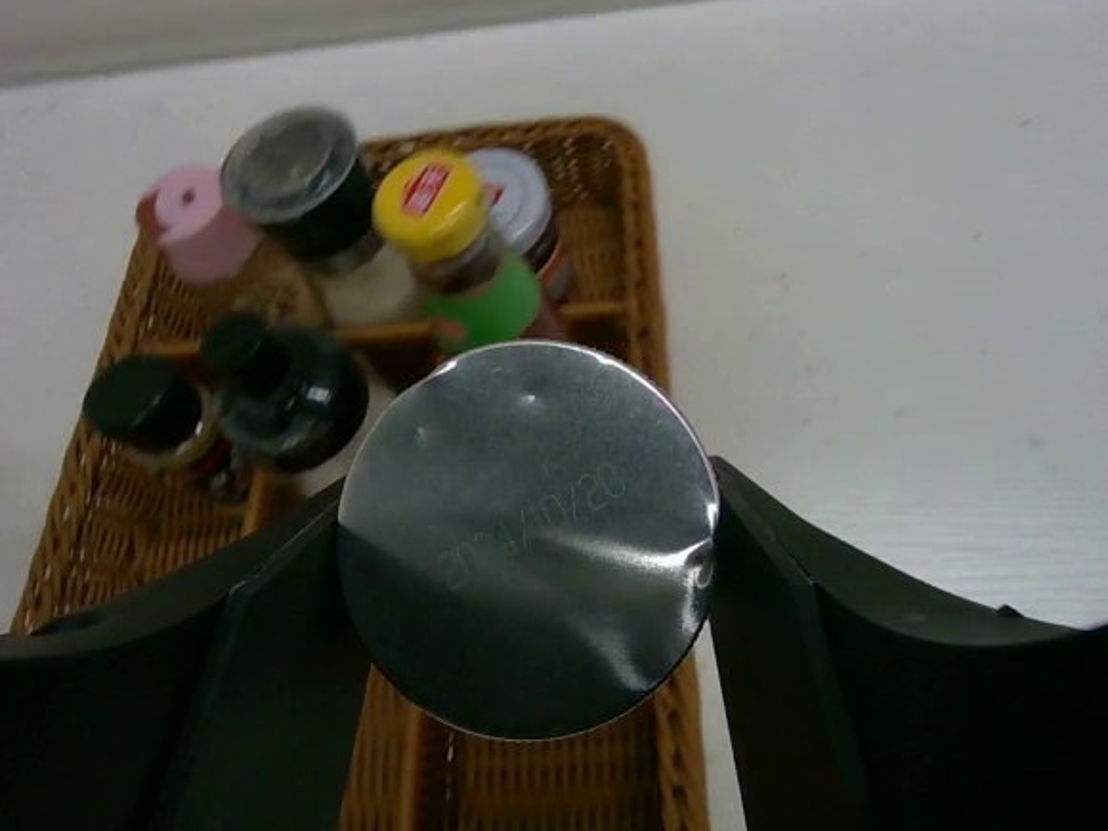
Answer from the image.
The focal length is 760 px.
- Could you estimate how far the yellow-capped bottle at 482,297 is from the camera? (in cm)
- 24.2 centimeters
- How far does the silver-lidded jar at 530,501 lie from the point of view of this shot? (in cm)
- 11.0 centimeters
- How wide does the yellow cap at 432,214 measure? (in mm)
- 32 millimeters
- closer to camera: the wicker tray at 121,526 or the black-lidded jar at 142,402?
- the black-lidded jar
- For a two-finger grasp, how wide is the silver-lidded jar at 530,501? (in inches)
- 2.2 inches
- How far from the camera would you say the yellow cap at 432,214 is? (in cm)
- 21.4 centimeters
